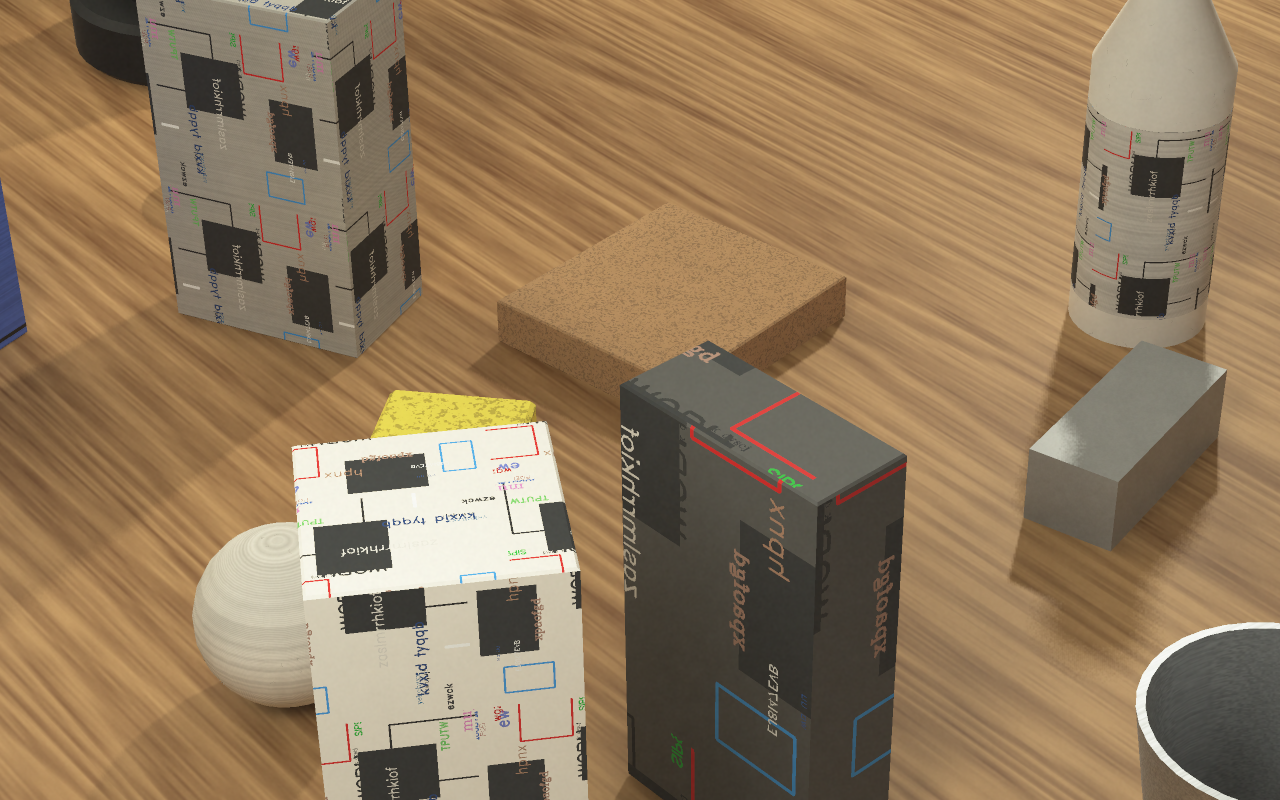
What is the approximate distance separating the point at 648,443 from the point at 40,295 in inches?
18.25

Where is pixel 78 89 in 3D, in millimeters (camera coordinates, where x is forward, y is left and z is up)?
(1337, 296, 164)

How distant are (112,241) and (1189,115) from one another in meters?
0.505

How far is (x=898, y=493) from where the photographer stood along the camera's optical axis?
77.1cm

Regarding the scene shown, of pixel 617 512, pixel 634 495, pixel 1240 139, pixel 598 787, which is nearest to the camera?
pixel 634 495

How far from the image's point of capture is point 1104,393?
3.366ft

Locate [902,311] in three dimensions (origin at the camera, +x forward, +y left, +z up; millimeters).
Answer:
(1143, -118, 40)

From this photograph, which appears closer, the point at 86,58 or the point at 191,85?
the point at 191,85

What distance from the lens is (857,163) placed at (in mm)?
1258

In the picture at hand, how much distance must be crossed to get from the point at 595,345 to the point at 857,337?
0.123 meters

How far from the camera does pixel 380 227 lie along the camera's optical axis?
110.8 cm

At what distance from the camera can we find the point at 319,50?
1.035 meters

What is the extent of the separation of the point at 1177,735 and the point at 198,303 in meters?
0.516

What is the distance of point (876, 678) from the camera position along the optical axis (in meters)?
0.807

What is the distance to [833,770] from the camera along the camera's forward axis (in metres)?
0.812

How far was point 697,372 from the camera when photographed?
803mm

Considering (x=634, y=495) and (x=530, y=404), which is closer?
(x=634, y=495)
